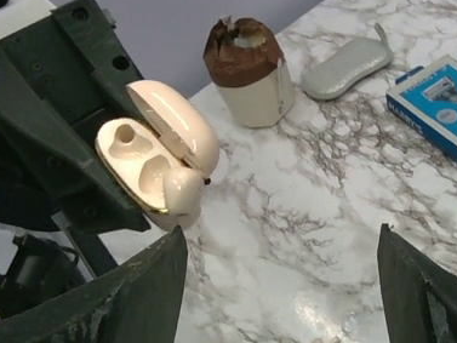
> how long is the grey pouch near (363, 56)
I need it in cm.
16.3cm, roughly.
